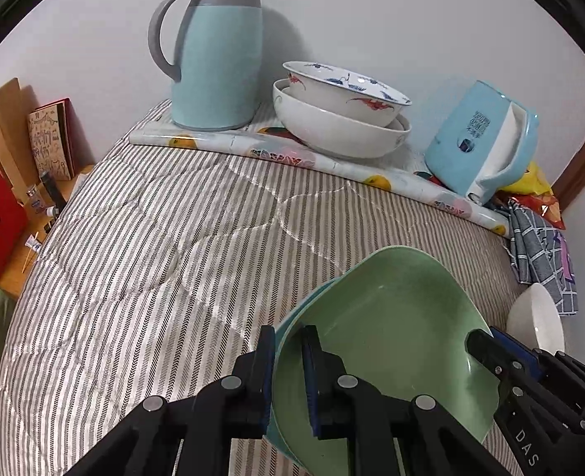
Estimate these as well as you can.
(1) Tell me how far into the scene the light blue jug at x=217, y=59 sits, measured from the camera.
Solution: 24.6 centimeters.
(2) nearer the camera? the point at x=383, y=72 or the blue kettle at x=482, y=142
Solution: The blue kettle at x=482, y=142.
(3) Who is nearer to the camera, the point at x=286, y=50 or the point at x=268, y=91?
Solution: The point at x=286, y=50.
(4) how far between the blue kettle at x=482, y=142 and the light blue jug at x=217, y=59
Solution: 37.8 centimeters.
